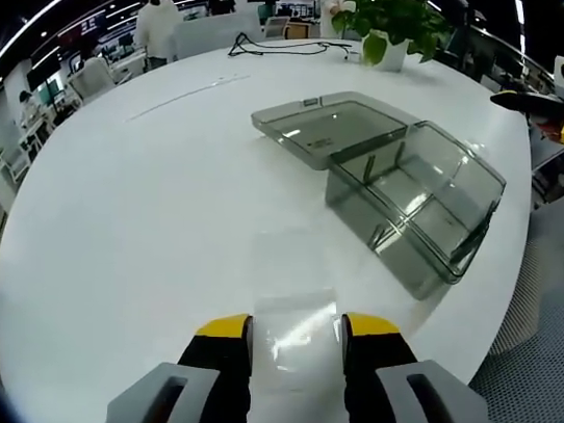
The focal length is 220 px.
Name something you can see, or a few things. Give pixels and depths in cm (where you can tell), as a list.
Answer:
- white table (114, 241): 16.1 cm
- short clear divider (292, 354)

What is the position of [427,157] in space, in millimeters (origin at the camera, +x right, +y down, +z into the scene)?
(171, -67, 215)

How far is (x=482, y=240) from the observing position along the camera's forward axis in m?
0.097

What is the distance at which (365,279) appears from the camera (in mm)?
138

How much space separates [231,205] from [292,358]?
0.418ft

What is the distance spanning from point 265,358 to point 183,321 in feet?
0.194

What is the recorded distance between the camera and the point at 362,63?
53.0 centimetres

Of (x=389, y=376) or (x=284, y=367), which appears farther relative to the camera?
(x=284, y=367)

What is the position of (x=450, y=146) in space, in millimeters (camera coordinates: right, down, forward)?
(182, -75, 181)

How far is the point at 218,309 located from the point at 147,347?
6.2 centimetres

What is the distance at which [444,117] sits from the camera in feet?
1.048

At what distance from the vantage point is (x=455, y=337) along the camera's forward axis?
0.100 meters

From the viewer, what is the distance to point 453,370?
0.278ft

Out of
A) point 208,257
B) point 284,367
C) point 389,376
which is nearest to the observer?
point 389,376

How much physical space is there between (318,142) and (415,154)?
0.126m

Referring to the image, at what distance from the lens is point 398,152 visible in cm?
19.7

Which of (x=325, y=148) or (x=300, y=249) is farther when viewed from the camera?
(x=325, y=148)

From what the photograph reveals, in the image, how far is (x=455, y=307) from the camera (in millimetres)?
115
